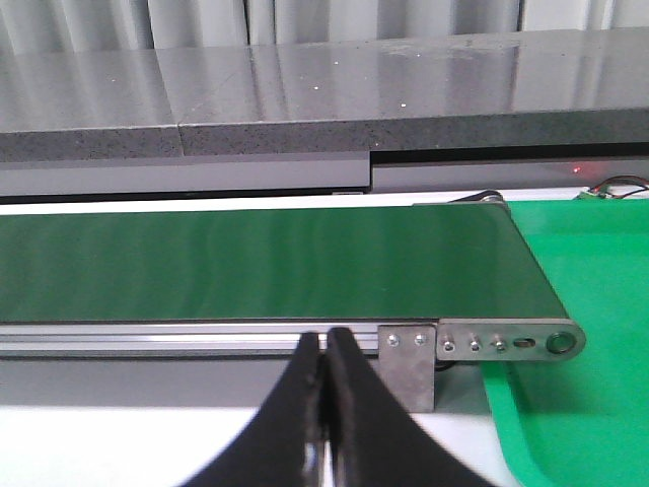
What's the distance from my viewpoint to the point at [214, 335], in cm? Approximately 30.3 centimetres.
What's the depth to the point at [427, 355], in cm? Approximately 29.6 centimetres.
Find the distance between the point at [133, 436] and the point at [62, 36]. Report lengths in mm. Approximately 1117 millimetres.
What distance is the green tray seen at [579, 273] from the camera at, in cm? Approximately 43.8 centimetres.
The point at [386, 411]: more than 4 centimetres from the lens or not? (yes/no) Yes.
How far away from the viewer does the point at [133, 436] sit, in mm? Approximately 315 millimetres.
